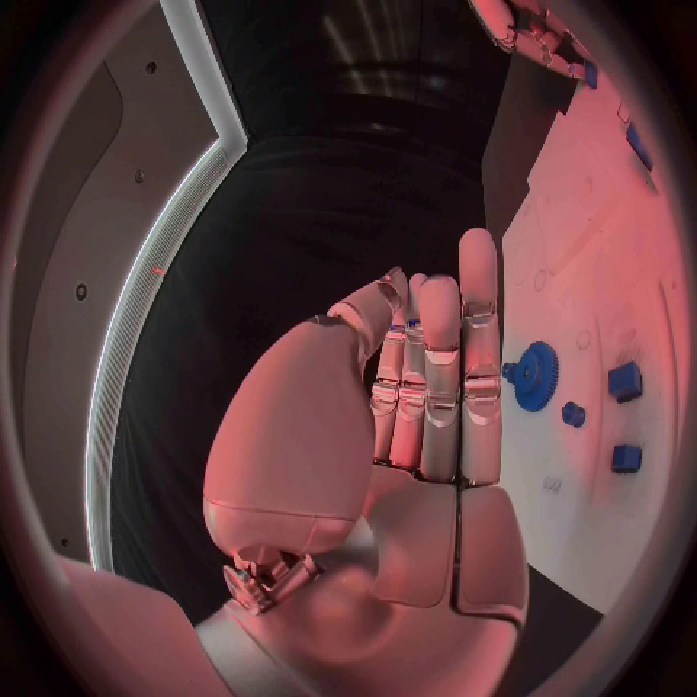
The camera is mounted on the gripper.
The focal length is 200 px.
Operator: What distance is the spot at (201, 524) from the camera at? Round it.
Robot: 50 centimetres
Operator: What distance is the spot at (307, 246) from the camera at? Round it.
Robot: 72 centimetres
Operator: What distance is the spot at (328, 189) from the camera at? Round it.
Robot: 80 centimetres
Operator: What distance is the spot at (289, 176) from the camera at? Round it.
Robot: 88 centimetres
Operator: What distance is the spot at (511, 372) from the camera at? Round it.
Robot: 19 centimetres
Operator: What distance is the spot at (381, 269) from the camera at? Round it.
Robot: 65 centimetres
